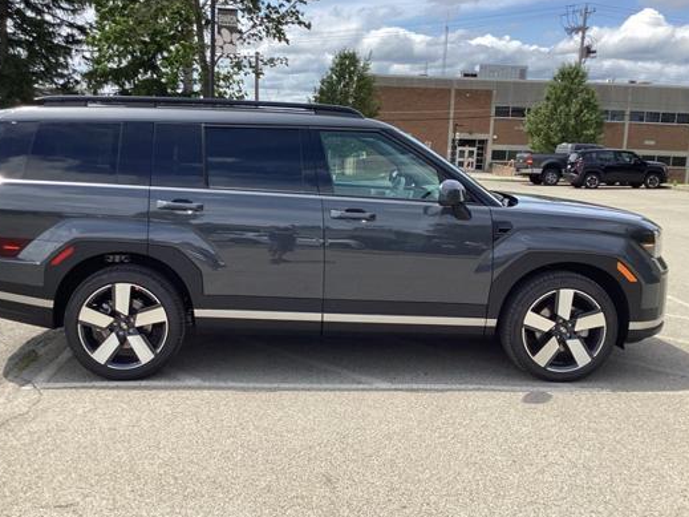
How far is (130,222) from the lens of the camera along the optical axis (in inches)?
173

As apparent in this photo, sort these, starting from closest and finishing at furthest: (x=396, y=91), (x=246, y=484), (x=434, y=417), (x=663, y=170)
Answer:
(x=246, y=484)
(x=434, y=417)
(x=663, y=170)
(x=396, y=91)

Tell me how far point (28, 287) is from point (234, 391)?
1.59m

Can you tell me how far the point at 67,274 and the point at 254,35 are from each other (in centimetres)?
1427

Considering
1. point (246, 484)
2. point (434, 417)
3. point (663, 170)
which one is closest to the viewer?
point (246, 484)

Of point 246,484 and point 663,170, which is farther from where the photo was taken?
point 663,170

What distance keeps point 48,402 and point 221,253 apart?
1.44 metres

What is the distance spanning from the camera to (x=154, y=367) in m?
4.54

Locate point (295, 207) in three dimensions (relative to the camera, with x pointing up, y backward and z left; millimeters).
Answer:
(342, -4447, 333)

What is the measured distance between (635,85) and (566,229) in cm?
6750

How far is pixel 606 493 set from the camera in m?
3.26

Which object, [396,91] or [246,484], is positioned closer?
[246,484]

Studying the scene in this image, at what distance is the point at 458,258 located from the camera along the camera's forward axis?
179 inches

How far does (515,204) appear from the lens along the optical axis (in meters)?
4.98

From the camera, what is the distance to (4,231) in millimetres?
4406

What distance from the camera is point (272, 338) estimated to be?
560 centimetres

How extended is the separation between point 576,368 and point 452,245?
4.21 feet

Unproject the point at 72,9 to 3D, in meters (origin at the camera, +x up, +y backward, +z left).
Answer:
(13.21, -34.40, 14.48)

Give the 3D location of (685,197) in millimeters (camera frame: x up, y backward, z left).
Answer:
(2440, -26780, -13584)

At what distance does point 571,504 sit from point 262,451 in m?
1.56

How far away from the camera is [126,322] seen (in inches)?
177

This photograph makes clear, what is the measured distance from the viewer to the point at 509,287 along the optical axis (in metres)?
4.67

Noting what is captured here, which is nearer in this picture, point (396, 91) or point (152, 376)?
point (152, 376)
